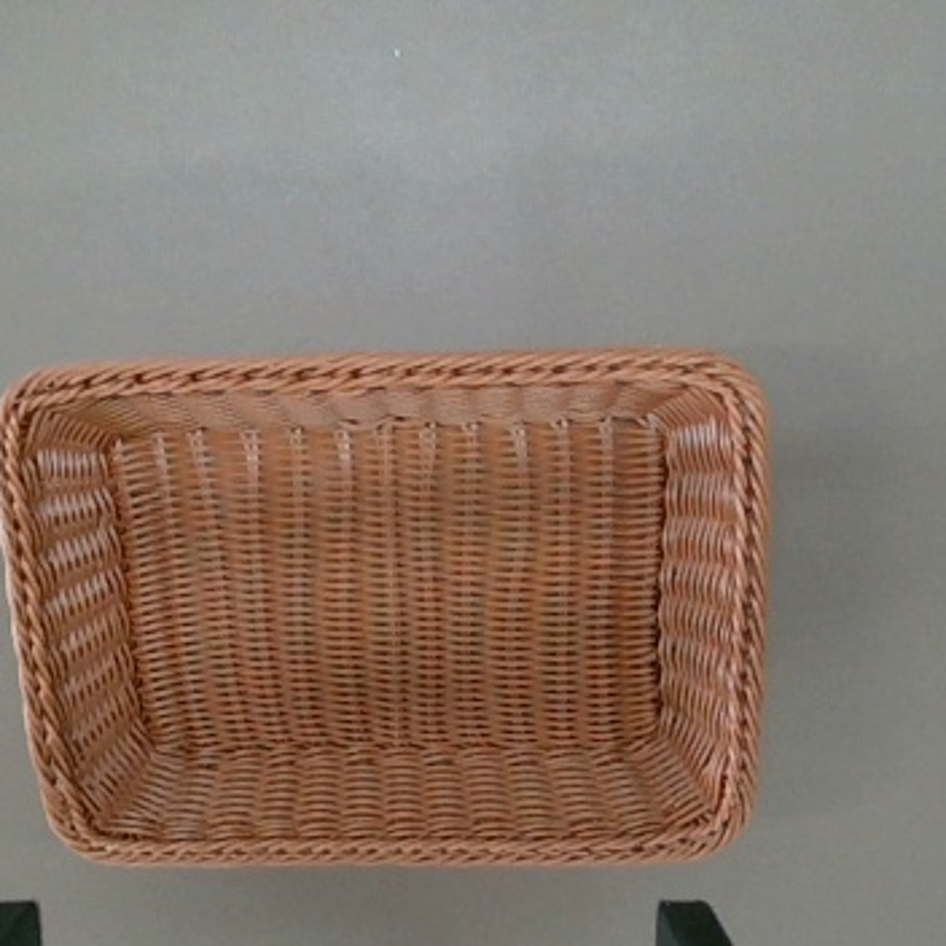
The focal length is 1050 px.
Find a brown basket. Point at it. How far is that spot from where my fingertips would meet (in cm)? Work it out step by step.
Where the fingertips would meet: pixel (351, 924), depth ≈ 16.4 cm
Brown basket: pixel (356, 372), depth ≈ 44.9 cm
Forward = object depth − fingertip depth = 44.9 − 16.4 = 28.5 cm
Right of the fingertips ≈ -1.6 cm
Down from the fingertips ≈ -13.0 cm
Total distance = √(forward² + right² + down²) = √(28.5² + (-1.6)² + (-13.0)²) = 31.4 cm
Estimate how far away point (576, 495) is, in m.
0.51
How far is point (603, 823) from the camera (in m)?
0.50
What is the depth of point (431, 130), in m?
0.48
